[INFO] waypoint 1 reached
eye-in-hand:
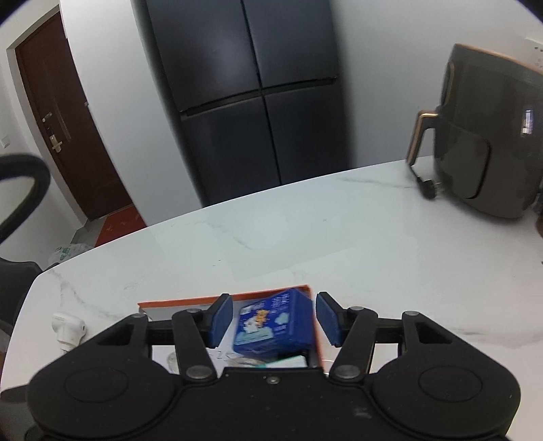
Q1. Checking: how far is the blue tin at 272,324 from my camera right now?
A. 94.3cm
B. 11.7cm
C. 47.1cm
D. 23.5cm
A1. D. 23.5cm

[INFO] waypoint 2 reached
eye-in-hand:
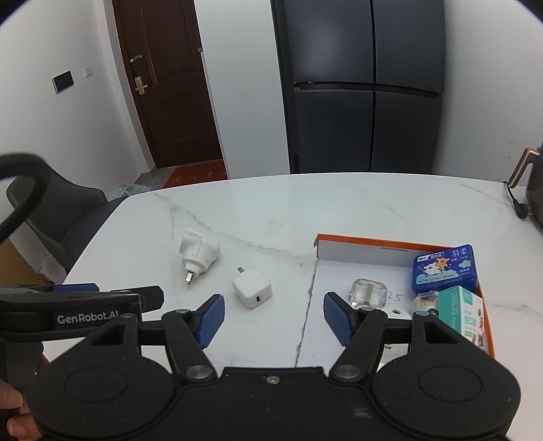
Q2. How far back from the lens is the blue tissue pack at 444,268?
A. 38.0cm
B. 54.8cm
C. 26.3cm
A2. C. 26.3cm

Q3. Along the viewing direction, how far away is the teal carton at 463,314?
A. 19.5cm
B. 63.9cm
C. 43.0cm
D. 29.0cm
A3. A. 19.5cm

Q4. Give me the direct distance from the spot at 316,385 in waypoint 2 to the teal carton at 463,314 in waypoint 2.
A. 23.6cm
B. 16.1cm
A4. A. 23.6cm

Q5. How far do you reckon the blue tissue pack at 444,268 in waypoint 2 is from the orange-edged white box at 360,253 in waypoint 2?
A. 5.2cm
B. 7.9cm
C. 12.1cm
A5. C. 12.1cm

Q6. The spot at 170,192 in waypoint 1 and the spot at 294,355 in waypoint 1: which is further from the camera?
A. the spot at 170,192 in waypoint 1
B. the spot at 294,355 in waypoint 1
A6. A. the spot at 170,192 in waypoint 1

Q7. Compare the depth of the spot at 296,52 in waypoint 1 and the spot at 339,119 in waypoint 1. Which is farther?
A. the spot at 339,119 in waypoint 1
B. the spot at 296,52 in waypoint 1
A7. A. the spot at 339,119 in waypoint 1

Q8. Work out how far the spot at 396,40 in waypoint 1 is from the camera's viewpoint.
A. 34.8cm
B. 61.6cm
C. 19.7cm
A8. B. 61.6cm

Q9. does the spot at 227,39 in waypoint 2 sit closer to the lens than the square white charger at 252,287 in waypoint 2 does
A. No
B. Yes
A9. A. No

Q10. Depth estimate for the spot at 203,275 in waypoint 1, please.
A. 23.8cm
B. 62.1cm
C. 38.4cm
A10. C. 38.4cm

